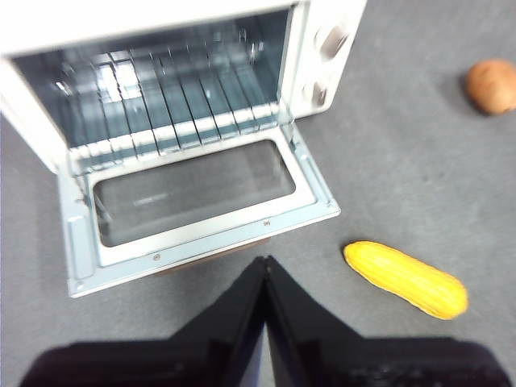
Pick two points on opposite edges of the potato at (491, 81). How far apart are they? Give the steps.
True size ≈ 7.5 cm
Edge pixels: (491, 60), (491, 113)
Size in pixels = 113 - 60 = 53 px
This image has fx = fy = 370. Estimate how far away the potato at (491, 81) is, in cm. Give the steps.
Depth = focal length × true size / size in pixels = 370 × 7.5 / 53 = 52.4 cm
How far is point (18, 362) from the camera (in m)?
0.367
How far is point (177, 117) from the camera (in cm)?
45.6
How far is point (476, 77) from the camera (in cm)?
53.7
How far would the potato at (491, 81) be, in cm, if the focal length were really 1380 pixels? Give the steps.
Depth = focal length × true size / size in pixels = 1380 × 7.5 / 53 = 195.3 cm
